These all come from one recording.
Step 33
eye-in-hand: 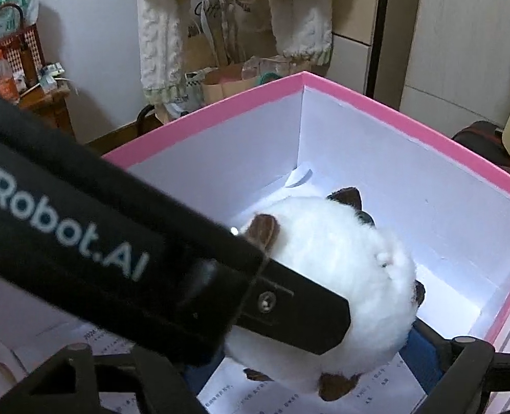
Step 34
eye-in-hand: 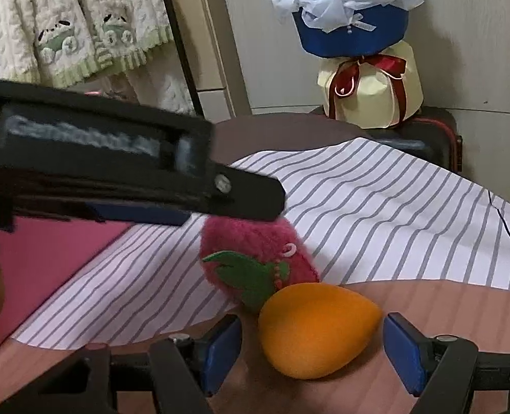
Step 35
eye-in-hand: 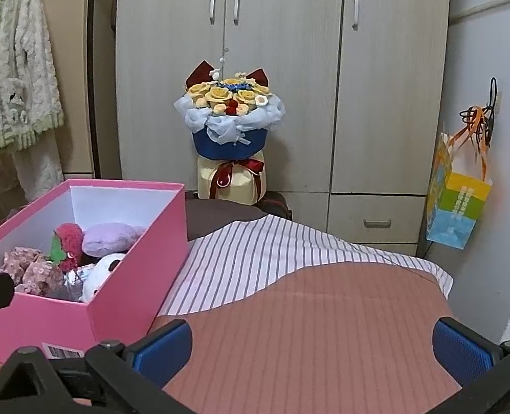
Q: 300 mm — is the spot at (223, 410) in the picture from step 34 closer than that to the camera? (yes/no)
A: Yes.
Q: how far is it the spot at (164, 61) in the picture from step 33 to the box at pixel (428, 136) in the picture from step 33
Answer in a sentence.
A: Going straight from the spot at (164, 61) in the picture from step 33 to the box at pixel (428, 136) in the picture from step 33 covers 829 mm.
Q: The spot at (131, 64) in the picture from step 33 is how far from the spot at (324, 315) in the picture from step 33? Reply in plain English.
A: Straight-line distance, the spot at (324, 315) in the picture from step 33 to the spot at (131, 64) in the picture from step 33: 1555 mm.
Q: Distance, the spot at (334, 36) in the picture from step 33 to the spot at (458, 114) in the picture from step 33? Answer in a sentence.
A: As the crow flies, the spot at (334, 36) in the picture from step 33 to the spot at (458, 114) in the picture from step 33 is 487 mm.
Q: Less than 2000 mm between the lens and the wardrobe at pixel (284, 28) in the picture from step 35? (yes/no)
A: Yes.
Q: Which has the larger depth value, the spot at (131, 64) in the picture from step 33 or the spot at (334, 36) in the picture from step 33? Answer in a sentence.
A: Out of the spot at (131, 64) in the picture from step 33 and the spot at (334, 36) in the picture from step 33, the one further from the camera is the spot at (131, 64) in the picture from step 33.
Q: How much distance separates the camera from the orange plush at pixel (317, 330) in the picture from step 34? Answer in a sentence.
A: Looking through the camera, the orange plush at pixel (317, 330) in the picture from step 34 is about 139 mm away.
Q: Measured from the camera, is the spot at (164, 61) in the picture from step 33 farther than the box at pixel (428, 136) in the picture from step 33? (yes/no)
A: Yes.
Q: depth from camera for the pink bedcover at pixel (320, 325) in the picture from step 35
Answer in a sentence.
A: Along the camera's viewing axis, the pink bedcover at pixel (320, 325) in the picture from step 35 is 424 mm out.
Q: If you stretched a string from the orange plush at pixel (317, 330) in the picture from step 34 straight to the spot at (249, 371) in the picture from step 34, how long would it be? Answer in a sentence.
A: The real-world distance between the orange plush at pixel (317, 330) in the picture from step 34 and the spot at (249, 371) in the picture from step 34 is approximately 45 mm.
